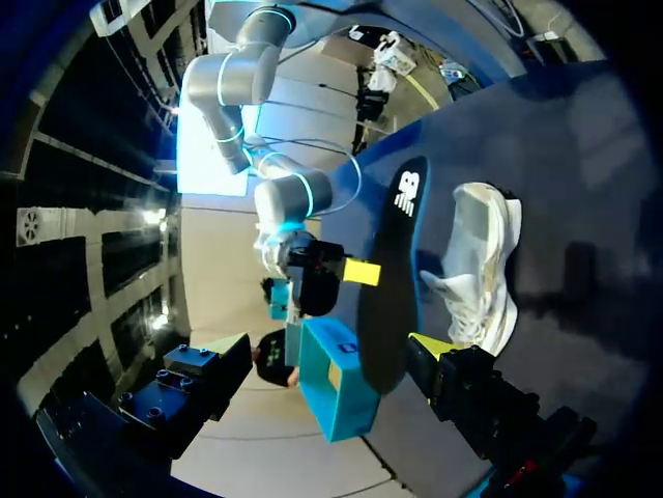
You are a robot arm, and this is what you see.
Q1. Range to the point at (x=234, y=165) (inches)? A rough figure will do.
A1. About 24 in.

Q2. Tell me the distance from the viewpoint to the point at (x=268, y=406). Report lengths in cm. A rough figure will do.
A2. About 190 cm.

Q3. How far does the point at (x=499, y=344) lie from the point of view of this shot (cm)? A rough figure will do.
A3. About 23 cm.

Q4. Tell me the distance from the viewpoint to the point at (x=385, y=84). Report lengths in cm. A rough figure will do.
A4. About 171 cm.

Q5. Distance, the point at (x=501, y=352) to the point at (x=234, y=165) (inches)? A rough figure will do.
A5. About 33 in.

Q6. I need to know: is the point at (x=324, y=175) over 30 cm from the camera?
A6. Yep.

